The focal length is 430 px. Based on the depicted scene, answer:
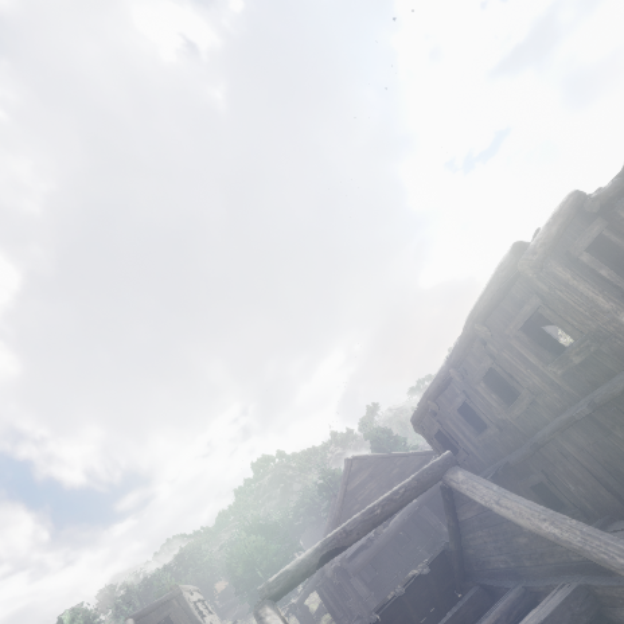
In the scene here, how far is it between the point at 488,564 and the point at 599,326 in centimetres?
606

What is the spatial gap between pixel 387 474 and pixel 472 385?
13937 mm

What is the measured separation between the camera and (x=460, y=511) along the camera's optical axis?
947cm

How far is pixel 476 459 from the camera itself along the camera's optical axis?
12.8 meters

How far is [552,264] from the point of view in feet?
25.1

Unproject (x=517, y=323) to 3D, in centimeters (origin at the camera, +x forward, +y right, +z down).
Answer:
(866, 423, 28)

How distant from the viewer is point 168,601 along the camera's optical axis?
19.6 metres

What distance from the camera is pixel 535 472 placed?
10683mm

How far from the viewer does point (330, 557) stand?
28.6ft

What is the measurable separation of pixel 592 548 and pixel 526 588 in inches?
122

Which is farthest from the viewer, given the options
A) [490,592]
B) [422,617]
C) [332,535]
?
[422,617]

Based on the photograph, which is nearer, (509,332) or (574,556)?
(574,556)

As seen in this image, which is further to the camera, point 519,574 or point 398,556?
point 398,556

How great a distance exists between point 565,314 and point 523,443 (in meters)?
4.32

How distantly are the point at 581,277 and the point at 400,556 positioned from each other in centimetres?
1806

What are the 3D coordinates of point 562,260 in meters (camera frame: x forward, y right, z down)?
(7.83, 4.64, -0.91)

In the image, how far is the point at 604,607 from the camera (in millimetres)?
6019

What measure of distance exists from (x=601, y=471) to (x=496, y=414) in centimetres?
265

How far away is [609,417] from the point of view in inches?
313

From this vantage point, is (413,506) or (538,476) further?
(413,506)

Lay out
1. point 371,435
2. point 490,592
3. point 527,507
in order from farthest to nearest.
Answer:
1. point 371,435
2. point 490,592
3. point 527,507

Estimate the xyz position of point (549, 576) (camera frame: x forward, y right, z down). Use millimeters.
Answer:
(7253, 4313, 4808)

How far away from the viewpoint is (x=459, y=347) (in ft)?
35.2
